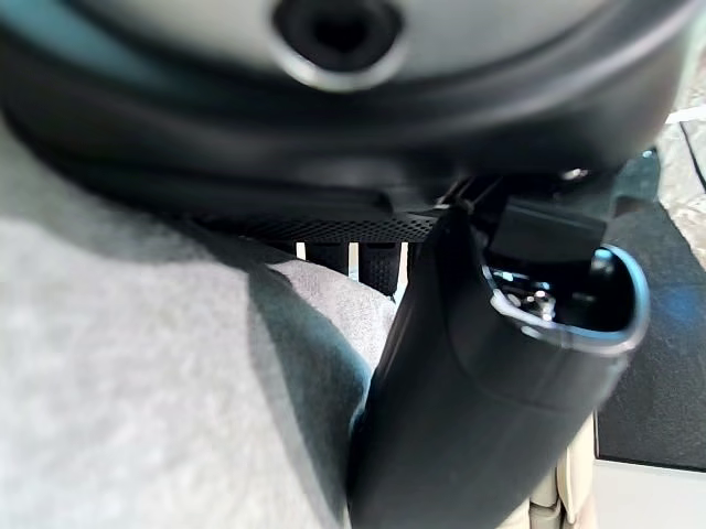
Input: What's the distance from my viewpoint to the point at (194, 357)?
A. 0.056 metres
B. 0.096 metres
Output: A. 0.056 metres
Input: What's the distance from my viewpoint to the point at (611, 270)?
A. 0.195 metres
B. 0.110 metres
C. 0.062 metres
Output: C. 0.062 metres
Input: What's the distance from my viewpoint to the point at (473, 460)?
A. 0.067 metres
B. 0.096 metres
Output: A. 0.067 metres
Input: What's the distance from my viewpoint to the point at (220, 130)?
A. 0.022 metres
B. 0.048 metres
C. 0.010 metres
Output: B. 0.048 metres
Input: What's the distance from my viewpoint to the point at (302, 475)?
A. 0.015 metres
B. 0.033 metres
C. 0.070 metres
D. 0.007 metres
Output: C. 0.070 metres
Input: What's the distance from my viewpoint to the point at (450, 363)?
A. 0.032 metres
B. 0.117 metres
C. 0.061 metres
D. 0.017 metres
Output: C. 0.061 metres
